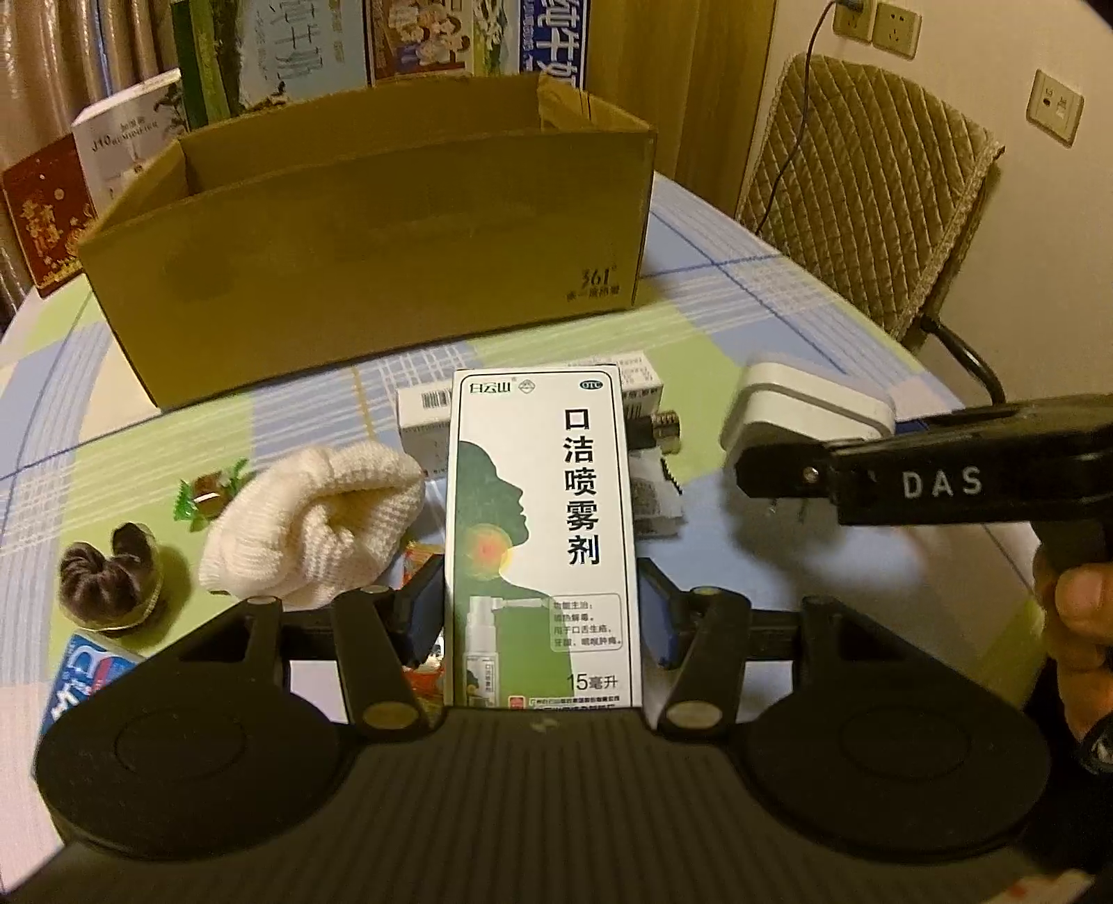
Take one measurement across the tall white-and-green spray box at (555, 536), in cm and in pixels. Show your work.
True size ≈ 5.1 cm
Edge pixels: (446, 538), (633, 535)
Size in the image = √((633 - 446)² + (538 - 535)²) = 187 px
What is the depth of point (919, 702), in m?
0.05
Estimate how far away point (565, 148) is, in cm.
24.3
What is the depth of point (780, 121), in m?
0.72
